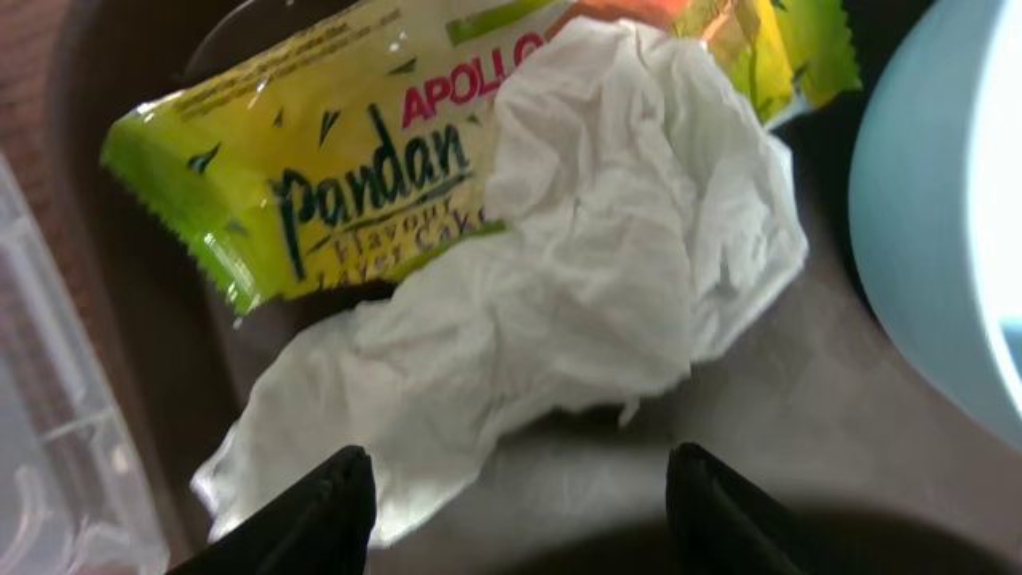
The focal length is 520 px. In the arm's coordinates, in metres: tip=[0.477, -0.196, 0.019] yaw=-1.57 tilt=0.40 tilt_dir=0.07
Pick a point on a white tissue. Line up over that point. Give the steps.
White tissue: pixel (562, 317)
Where the gripper would land: (513, 433)
Gap right in the picture ~ 0.008 m
Gap up in the picture ~ 0.029 m
Picture right, in the arm's axes = (cos(yaw), sin(yaw)) = (cos(-1.57), sin(-1.57)) = (0.001, -1.000)
Picture up, in the arm's axes = (-sin(yaw), cos(yaw)) = (1.000, 0.001)
Move = gap right * picture right + gap up * picture up = 0.008 * (0.001, -1.000) + 0.029 * (1.000, 0.001) = (0.029, -0.008) m
New position = tip + move = (0.477, -0.196) + (0.029, -0.008) = (0.506, -0.204) m
Distance to move = sqrt(0.029**2 + (-0.008)**2) = 0.030 m
Lined up before the move (within 0.02 m)? 0.030 >= 0.02, so no
